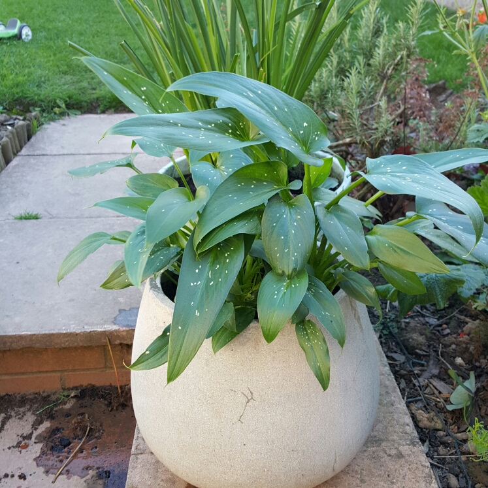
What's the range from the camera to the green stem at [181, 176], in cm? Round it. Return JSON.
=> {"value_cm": 127}
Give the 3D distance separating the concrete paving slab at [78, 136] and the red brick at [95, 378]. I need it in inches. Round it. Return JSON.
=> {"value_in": 52}
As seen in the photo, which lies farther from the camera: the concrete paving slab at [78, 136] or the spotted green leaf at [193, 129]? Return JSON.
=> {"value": "concrete paving slab"}
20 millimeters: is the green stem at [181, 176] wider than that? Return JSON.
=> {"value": false}
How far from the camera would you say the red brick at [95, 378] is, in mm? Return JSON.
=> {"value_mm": 1839}
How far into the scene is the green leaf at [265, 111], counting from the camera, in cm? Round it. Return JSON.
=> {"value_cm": 110}
